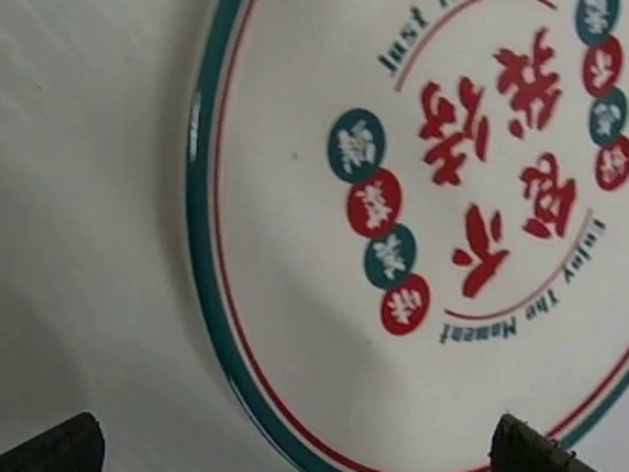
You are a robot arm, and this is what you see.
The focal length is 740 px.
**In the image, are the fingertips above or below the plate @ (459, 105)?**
below

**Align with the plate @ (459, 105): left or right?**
right

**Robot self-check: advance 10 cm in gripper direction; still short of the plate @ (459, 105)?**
nope

